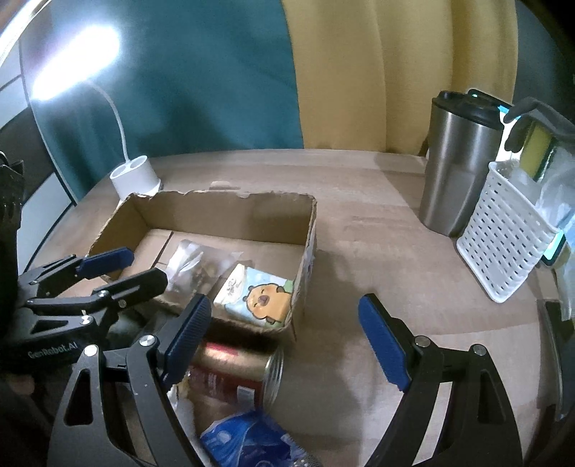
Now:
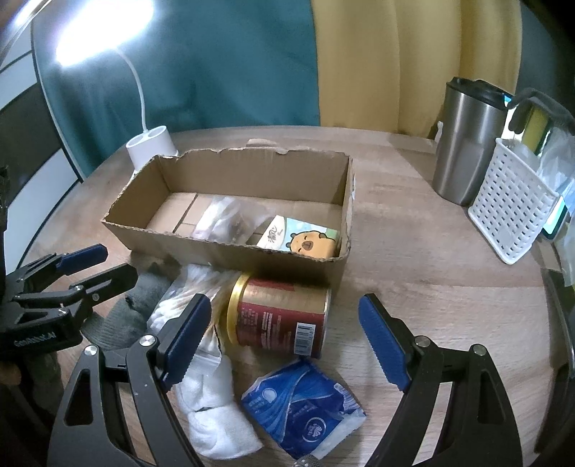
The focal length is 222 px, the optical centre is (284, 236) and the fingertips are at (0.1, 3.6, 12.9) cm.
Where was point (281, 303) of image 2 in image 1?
[224, 367]
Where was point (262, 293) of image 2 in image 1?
[208, 355]
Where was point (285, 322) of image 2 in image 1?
[227, 384]
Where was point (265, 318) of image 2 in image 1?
[210, 378]
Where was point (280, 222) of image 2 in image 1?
[240, 272]
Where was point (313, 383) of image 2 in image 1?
[262, 433]
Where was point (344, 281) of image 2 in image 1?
[303, 335]
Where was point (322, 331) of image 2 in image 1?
[261, 396]
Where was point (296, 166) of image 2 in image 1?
[259, 210]
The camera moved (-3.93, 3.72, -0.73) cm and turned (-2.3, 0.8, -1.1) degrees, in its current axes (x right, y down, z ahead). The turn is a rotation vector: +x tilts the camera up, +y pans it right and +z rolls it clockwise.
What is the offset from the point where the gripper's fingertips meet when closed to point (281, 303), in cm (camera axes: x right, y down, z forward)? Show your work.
In image 1: (224, 367)
Lens distortion: too large to triangulate
Depth by eye ≈ 12.9 cm
Right of the camera = (x − centre x) × depth ÷ focal length = (281 − 284) × 12.9 ÷ 222 = -0.2 cm
Down from the camera = (y − centre y) × depth ÷ focal length = (303 − 236) × 12.9 ÷ 222 = 3.9 cm
From the fingertips = (right, down, depth) − fingertips = (-0.2, 3.9, 12.9) − (0.1, 3.6, 12.9) = (-0.3, 0.3, 0.0) cm
Between the fingers? yes
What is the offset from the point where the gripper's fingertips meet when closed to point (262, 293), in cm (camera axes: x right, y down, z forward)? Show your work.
In image 1: (208, 355)
Lens distortion: too large to triangulate
Depth by eye ≈ 13.4 cm
Right of the camera = (x − centre x) × depth ÷ focal length = (262 − 284) × 13.4 ÷ 222 = -1.3 cm
Down from the camera = (y − centre y) × depth ÷ focal length = (293 − 236) × 13.4 ÷ 222 = 3.4 cm
From the fingertips = (right, down, depth) − fingertips = (-1.3, 3.4, 13.4) − (0.1, 3.6, 12.9) = (-1.4, -0.2, 0.5) cm
Between the fingers? yes
